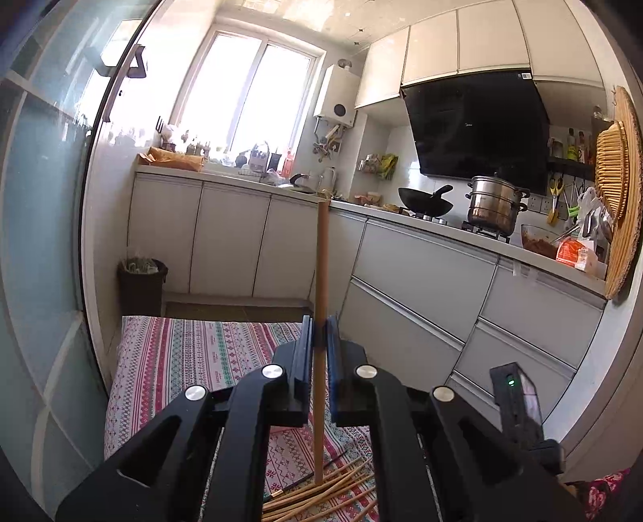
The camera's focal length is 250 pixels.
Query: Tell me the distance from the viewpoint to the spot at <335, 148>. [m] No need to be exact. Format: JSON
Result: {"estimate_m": 2.01}
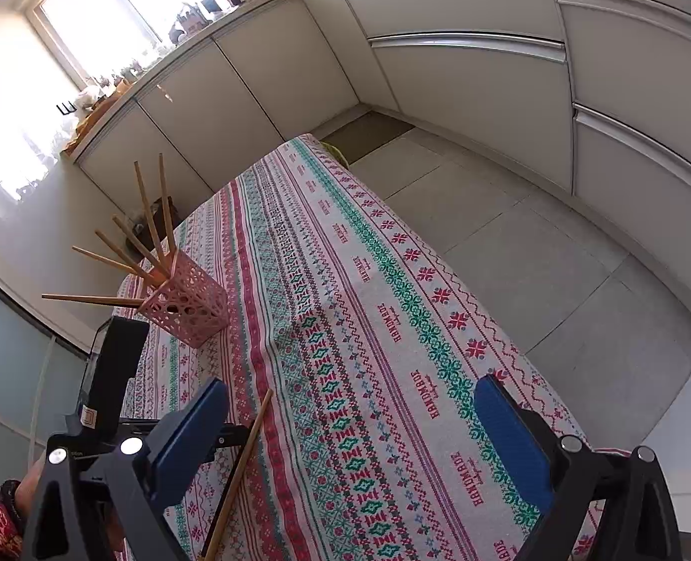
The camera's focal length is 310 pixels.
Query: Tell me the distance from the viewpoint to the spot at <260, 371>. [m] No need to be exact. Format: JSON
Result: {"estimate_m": 0.29}
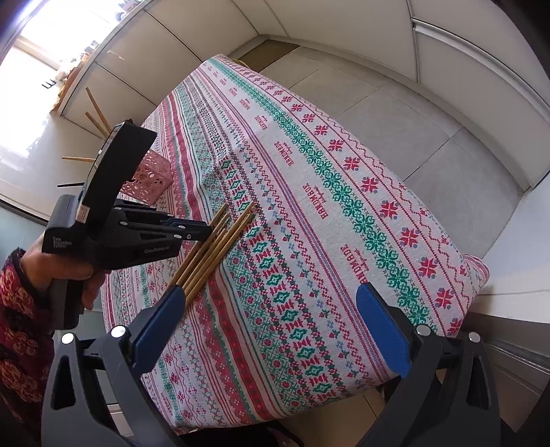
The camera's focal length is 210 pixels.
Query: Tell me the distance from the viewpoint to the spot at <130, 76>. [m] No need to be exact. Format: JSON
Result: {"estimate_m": 0.79}
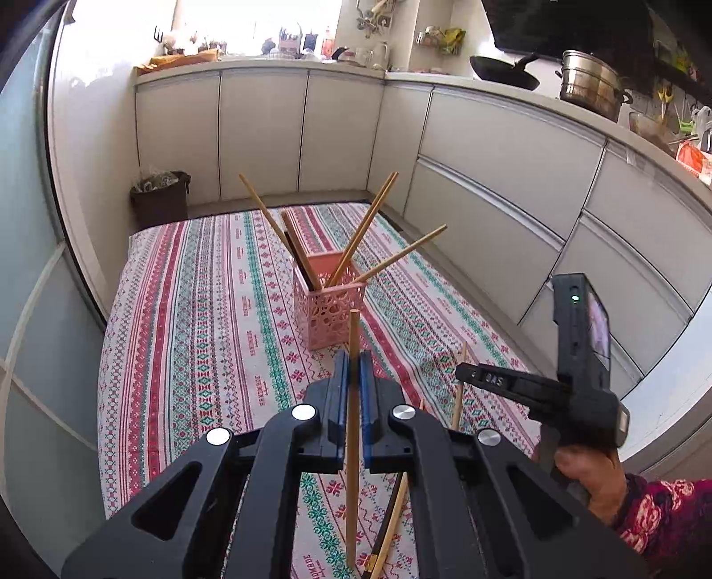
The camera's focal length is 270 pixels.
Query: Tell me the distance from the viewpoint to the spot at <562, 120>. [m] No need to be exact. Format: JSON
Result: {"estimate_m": 0.47}
